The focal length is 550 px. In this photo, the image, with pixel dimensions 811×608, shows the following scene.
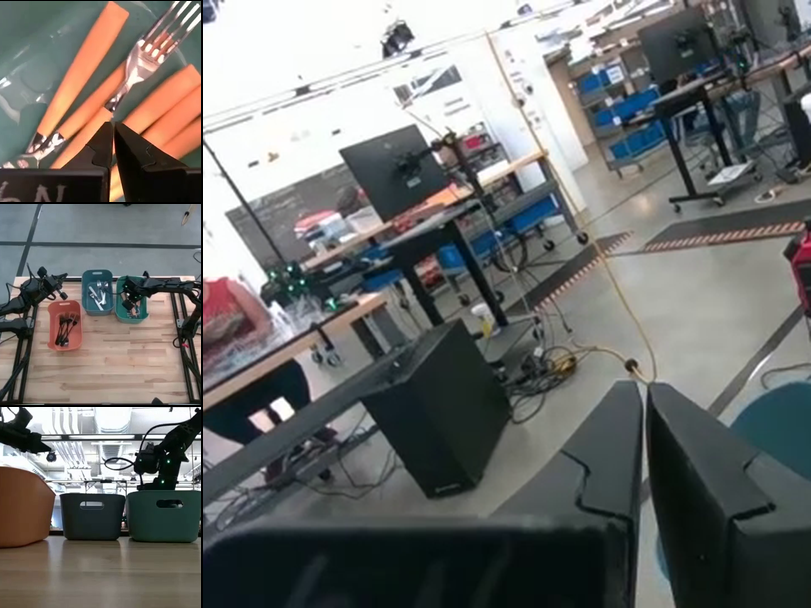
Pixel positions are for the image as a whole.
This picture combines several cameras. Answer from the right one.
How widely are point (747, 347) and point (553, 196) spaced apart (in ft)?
9.666

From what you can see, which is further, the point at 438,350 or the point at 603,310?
the point at 603,310

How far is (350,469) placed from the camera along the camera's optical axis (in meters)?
3.206

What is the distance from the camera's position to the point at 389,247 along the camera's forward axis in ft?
10.729

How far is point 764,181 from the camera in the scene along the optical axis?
414.4 centimetres

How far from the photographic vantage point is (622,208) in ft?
17.833

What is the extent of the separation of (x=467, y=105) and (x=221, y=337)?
3.382m

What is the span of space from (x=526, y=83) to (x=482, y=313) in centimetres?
288.1

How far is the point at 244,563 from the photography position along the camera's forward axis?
0.038 metres

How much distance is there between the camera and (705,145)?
15.653 feet

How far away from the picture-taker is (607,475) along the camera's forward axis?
0.066 m

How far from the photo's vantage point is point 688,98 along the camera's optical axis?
13.878 ft

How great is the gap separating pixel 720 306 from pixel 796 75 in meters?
2.915

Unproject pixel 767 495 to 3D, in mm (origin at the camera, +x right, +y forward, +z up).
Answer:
(30, 58, -22)

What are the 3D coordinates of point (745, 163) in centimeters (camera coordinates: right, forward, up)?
(199.2, 432.5, 118.2)

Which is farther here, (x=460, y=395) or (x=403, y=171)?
(x=403, y=171)

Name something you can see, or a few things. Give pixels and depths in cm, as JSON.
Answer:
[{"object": "desk", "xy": [237, 375], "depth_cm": 234.3}]

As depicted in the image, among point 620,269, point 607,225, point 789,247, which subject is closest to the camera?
point 789,247
